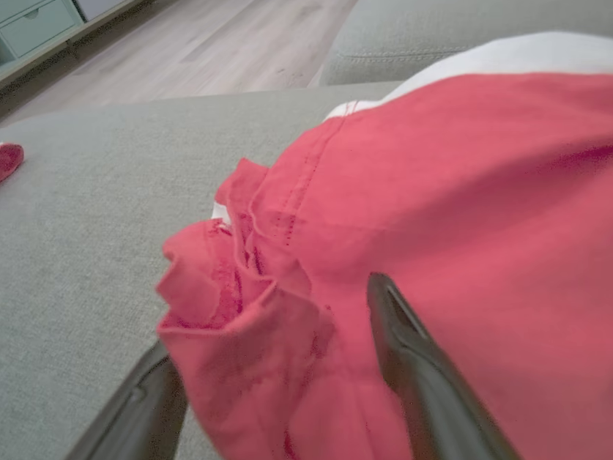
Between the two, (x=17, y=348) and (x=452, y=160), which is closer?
(x=452, y=160)

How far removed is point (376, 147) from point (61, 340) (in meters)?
0.162

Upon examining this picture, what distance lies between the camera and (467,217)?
10.2cm

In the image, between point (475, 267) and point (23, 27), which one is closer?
point (475, 267)

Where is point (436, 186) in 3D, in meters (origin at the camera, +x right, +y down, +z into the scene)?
(0.036, -0.012, 0.105)

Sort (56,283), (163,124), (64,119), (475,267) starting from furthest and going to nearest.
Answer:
1. (64,119)
2. (163,124)
3. (56,283)
4. (475,267)

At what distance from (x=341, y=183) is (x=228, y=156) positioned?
138mm

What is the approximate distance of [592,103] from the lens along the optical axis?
10.4 cm

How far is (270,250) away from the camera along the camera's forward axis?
115 millimetres

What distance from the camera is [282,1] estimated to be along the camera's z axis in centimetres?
195.5

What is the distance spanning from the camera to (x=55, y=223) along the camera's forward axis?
0.228 m

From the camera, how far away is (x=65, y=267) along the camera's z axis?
194 mm

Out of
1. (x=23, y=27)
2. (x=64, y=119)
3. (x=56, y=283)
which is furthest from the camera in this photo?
(x=23, y=27)

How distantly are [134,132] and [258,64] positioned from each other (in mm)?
1226

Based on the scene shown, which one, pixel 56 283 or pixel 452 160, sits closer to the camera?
pixel 452 160

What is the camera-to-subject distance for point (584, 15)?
37.0cm

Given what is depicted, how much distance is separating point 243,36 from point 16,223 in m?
1.673

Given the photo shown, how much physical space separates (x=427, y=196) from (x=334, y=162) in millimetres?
40

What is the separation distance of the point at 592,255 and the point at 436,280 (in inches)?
1.38

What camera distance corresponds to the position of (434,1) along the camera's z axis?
0.451 meters

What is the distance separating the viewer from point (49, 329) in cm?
16.5

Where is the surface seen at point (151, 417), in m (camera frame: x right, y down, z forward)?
(-0.029, 0.035, 0.063)

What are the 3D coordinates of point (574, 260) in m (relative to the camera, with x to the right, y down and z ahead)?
(0.063, 0.007, 0.086)
